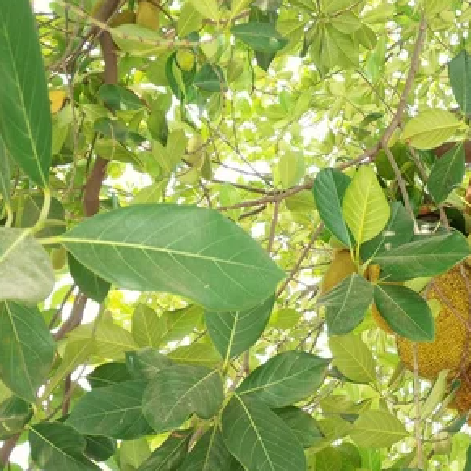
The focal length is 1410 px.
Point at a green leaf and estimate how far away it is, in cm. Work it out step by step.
Pixel: (177, 254)
Edge pixels: (68, 232), (282, 277)
Size in the image = sqrt((282 - 68)^2 + (277 - 232)^2) = 219 px
Physical size ≈ 16.0 cm
Distance from the camera = focal length * physical size / size in the image = 1410 * 16.0 / 219 = 103.0 cm
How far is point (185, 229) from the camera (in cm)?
103.4
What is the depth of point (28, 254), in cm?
98.5
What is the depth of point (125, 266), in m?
1.031
